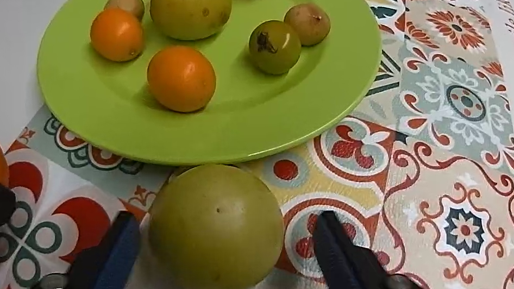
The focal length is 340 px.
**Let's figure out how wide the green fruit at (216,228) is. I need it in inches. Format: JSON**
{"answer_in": 1.7}

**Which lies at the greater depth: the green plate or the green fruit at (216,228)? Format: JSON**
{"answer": "green plate"}

